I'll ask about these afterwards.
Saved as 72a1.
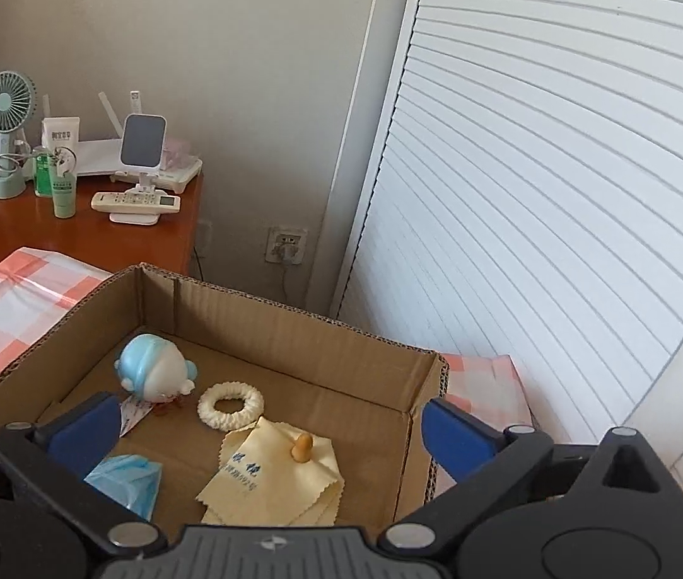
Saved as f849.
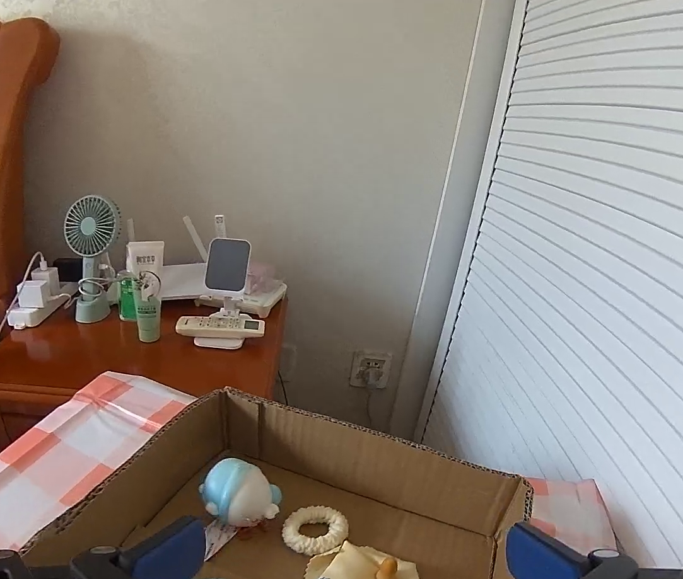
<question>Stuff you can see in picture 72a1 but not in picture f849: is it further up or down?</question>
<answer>down</answer>
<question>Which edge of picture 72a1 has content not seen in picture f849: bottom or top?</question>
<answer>bottom</answer>
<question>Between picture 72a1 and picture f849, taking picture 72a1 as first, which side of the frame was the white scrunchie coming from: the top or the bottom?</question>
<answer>the top</answer>
